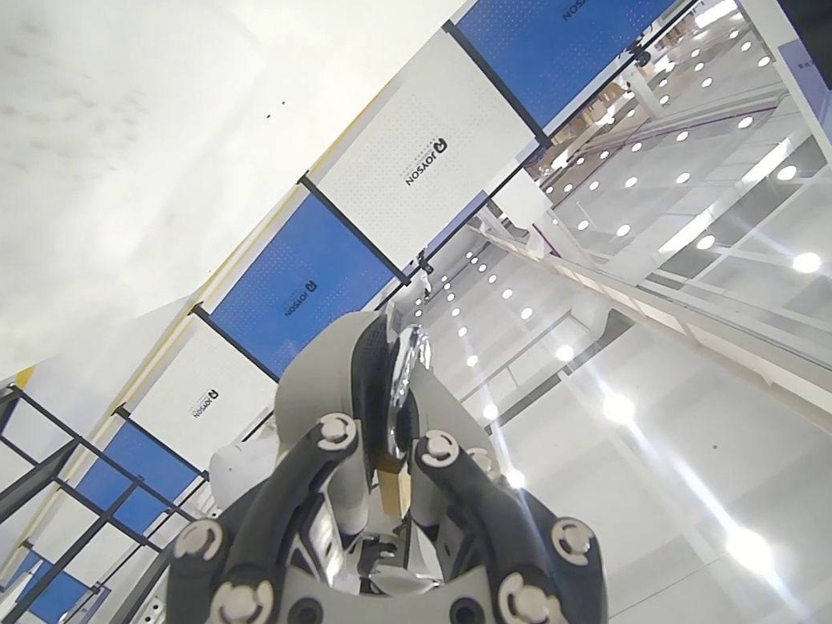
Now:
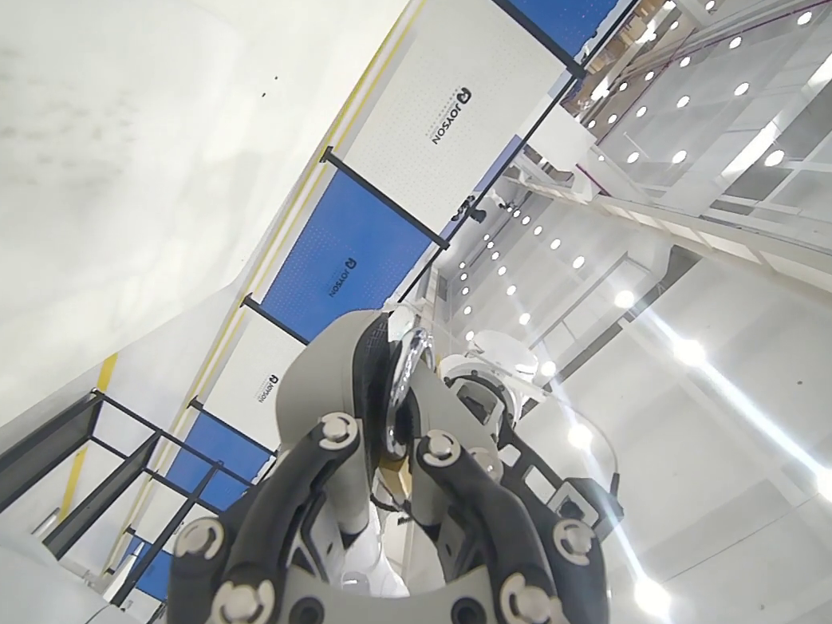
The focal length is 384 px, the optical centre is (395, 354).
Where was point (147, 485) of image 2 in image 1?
[53, 496]
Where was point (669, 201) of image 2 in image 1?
[611, 269]
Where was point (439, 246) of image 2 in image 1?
[400, 281]
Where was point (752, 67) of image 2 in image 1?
[695, 159]
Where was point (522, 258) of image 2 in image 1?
[476, 303]
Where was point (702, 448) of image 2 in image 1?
[625, 501]
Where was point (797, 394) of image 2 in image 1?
[712, 457]
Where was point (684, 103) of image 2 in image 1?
[632, 183]
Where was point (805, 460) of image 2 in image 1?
[720, 517]
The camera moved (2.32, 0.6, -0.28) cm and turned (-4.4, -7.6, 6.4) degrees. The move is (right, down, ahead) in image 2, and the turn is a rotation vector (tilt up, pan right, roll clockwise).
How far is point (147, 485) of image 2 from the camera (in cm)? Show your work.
In image 1: (53, 496)
Lens distortion: too large to triangulate
Depth ≈ 443.7 cm
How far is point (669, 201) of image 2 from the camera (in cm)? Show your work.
In image 1: (611, 269)
Lens distortion: too large to triangulate
Depth ≈ 893.3 cm
